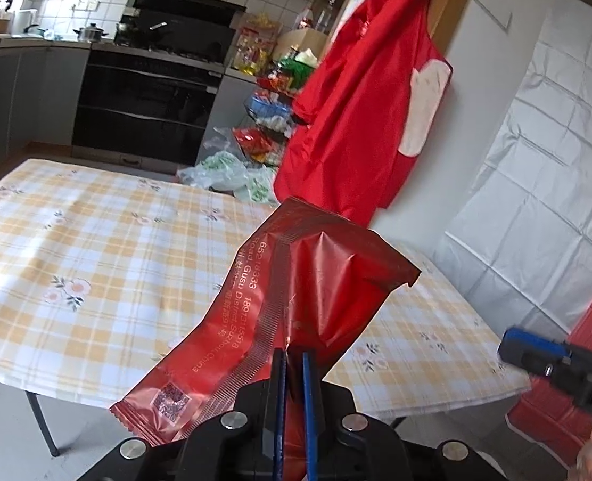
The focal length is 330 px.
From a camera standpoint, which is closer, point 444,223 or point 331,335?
point 331,335

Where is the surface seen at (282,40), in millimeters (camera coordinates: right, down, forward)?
(-93, -1465, 2066)

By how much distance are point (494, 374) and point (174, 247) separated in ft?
2.27

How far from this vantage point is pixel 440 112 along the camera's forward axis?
2.719ft

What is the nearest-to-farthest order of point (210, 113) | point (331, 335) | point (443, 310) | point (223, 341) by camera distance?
point (331, 335) < point (223, 341) < point (443, 310) < point (210, 113)

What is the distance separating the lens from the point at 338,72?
0.82 metres

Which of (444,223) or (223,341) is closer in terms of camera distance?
(223,341)

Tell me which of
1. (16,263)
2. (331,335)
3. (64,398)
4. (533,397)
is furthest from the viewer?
(533,397)

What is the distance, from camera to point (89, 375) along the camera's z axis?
27.2cm

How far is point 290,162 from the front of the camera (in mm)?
1092

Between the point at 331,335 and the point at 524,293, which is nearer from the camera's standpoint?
the point at 331,335

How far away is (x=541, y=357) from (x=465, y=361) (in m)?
0.48

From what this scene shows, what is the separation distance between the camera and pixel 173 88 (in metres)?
1.82

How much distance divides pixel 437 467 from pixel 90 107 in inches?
91.53

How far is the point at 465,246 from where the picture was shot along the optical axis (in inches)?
40.19

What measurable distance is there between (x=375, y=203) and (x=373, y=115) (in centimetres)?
24.9

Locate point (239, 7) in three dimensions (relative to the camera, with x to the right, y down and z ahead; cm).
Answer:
(-40.8, -176.6, 198.6)

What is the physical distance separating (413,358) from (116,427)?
71.0cm

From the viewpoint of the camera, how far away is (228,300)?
15.7 cm

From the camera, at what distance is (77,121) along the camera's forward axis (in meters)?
1.71

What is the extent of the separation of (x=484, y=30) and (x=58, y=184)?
1189mm

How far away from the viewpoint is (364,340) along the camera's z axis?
512mm

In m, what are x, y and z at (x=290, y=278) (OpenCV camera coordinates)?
(-0.002, 0.015, 0.126)
